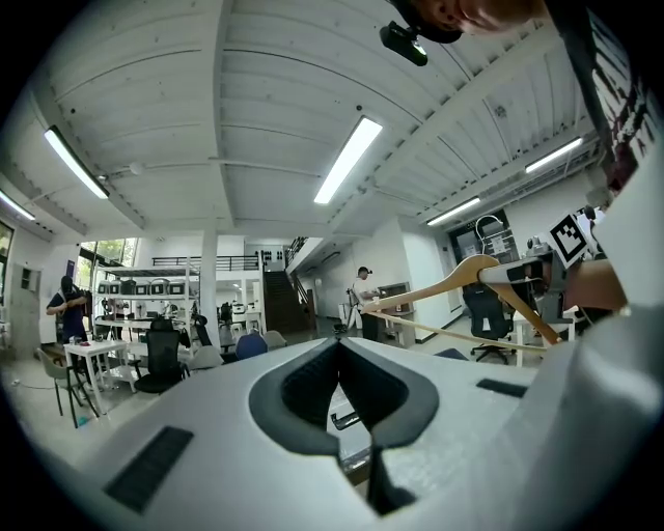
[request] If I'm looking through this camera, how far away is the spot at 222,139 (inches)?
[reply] 44.9 in
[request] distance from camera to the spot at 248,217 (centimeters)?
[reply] 270.0 cm
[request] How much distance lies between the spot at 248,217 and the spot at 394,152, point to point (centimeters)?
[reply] 265.9 cm
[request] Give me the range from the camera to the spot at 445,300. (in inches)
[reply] 133.4 in
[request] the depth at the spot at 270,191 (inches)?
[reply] 84.2 in
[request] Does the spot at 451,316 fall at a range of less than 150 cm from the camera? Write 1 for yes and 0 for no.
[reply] 0
